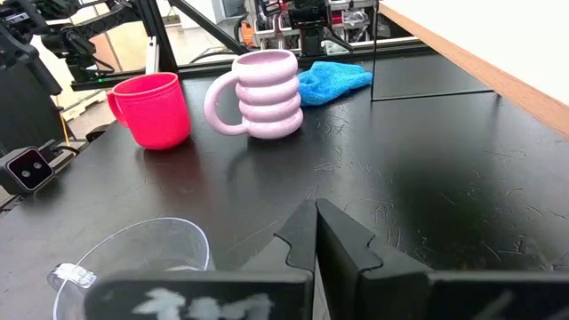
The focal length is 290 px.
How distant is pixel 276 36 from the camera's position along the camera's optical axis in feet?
7.062

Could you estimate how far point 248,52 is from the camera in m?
0.678

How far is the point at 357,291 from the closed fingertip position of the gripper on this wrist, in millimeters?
53

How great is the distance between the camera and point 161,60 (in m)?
0.696

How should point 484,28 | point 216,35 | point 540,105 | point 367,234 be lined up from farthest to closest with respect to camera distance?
1. point 216,35
2. point 484,28
3. point 540,105
4. point 367,234

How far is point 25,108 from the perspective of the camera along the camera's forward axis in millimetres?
1982

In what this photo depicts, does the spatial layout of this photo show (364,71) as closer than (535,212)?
No

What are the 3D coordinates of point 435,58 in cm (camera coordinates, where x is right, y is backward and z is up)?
(31.8, -60.7, 21.9)

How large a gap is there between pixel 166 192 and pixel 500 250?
32.8cm

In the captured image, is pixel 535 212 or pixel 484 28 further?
pixel 535 212

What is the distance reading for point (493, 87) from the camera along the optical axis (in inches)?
5.78

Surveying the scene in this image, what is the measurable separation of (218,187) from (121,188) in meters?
0.128

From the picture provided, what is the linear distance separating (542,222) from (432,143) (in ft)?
0.458

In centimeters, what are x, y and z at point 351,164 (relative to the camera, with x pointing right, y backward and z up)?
(7.7, -33.6, -0.4)

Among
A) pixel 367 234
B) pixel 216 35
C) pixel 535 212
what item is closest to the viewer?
pixel 367 234

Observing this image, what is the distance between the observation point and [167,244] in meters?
0.177

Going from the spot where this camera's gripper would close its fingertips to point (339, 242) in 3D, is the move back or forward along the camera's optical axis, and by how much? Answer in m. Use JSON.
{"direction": "back", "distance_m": 0.040}

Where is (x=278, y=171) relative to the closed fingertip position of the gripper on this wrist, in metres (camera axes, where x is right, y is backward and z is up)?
(-0.019, -0.234, 0.007)

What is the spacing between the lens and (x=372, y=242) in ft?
0.224

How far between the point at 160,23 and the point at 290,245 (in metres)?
0.750

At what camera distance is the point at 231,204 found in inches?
12.01

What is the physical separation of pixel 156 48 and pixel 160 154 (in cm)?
38.4

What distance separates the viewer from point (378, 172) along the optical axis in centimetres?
31.9

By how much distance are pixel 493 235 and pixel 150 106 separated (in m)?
0.397

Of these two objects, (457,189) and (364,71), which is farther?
(364,71)

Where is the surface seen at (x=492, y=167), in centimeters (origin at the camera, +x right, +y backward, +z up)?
(21.9, -30.1, -0.6)

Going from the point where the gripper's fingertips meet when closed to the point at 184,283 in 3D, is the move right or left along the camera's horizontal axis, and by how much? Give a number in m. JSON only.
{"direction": "left", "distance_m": 0.023}
